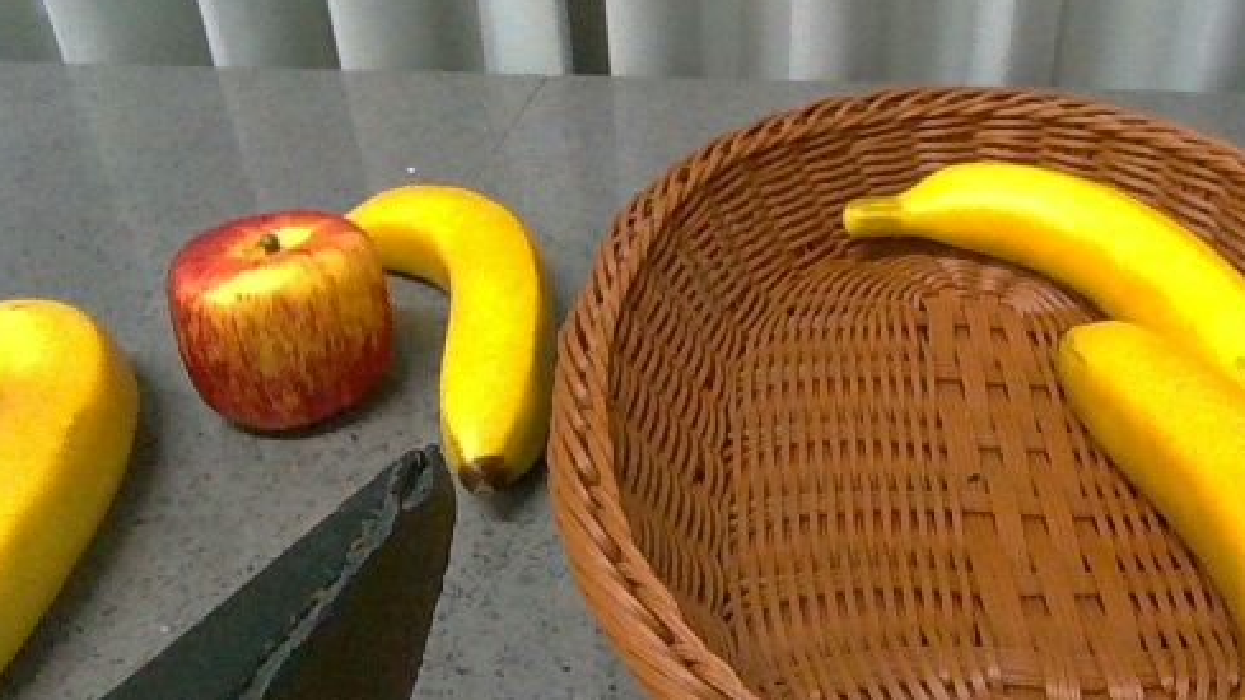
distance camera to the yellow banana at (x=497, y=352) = 323 mm
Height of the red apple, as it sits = 57 mm
